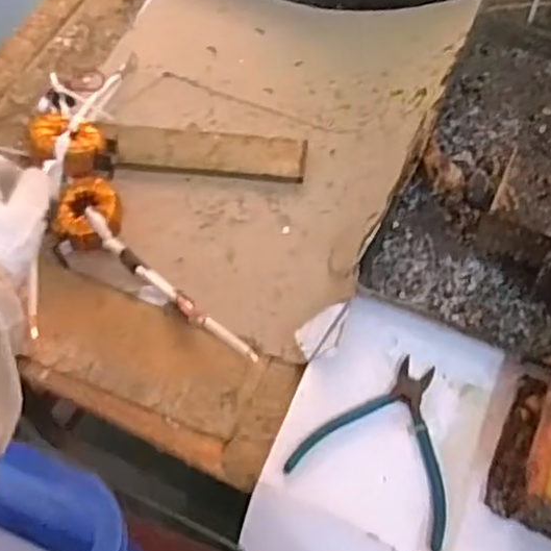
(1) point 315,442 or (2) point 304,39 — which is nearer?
(1) point 315,442

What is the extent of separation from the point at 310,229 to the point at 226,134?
138 mm

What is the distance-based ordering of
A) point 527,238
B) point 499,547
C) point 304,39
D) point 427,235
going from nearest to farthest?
point 499,547
point 527,238
point 427,235
point 304,39

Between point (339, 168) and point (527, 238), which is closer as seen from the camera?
point (527, 238)

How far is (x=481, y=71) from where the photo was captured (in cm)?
79.2

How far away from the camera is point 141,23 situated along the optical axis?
2.765 feet

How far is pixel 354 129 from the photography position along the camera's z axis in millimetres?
745

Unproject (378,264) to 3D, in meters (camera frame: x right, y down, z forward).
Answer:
(0.094, -0.011, 0.650)

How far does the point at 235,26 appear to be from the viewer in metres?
0.851

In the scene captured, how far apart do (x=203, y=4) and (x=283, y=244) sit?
0.366m

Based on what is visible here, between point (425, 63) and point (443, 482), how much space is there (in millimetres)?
434

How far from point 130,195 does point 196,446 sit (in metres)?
0.273

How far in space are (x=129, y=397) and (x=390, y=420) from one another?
22.4 cm

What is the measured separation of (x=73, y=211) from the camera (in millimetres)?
667

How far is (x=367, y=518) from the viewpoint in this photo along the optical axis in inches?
20.99

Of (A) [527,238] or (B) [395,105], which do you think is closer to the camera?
(A) [527,238]

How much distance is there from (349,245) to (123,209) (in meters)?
0.229

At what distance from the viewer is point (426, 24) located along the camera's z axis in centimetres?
78.8

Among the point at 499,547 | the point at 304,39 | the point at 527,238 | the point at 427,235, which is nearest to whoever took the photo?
the point at 499,547

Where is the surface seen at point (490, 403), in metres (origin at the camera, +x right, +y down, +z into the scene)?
(0.175, 0.105, 0.579)

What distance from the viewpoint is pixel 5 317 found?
0.409 m

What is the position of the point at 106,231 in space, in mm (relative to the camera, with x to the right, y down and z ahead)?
(-160, -41, 654)

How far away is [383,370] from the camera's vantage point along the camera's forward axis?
59.7cm
